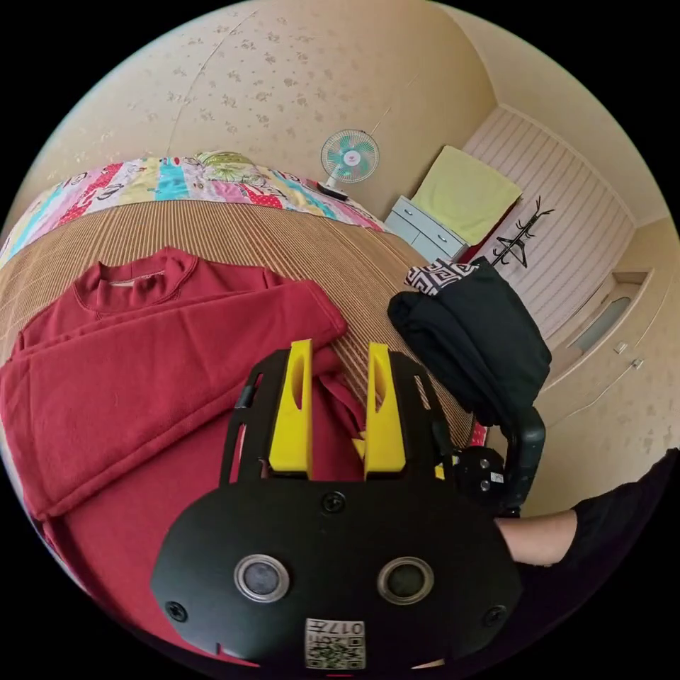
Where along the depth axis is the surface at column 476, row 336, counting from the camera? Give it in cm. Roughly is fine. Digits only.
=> 32
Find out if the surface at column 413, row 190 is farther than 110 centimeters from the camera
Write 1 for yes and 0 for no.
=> 1
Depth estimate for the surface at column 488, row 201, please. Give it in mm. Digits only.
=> 1366
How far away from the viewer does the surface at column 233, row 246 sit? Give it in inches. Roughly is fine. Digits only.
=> 14
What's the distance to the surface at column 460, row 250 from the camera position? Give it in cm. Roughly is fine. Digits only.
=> 167
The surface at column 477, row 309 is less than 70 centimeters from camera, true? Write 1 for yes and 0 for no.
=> 1
